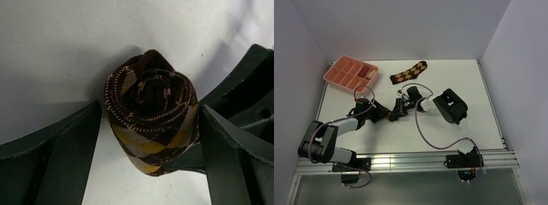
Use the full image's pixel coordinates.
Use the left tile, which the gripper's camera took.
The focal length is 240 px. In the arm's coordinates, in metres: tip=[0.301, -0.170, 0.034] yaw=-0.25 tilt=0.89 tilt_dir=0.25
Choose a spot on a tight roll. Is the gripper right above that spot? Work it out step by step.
Tight roll: pixel (153, 109)
Spot straight below the gripper: (148, 108)
Gap right in the picture: about -0.007 m (as if seen from straight overhead; perspective puts the point's pixel right of the landing spot)
Gap up in the picture: about 0.008 m
Picture right, in the arm's axes = (cos(yaw), sin(yaw)) = (cos(-0.25), sin(-0.25)) = (0.969, -0.247)
Picture up, in the arm's axes = (-sin(yaw), cos(yaw)) = (0.247, 0.969)
Move = gap right * picture right + gap up * picture up = -0.007 * (0.969, -0.247) + 0.008 * (0.247, 0.969) = (-0.005, 0.009) m
New position = tip + move = (0.301, -0.170) + (-0.005, 0.009) = (0.296, -0.161) m
Length of the move = sqrt((-0.005)^2 + 0.009^2) = 0.010 m
Lined up (within 0.02 m)? 0.010 < 0.02, so yes
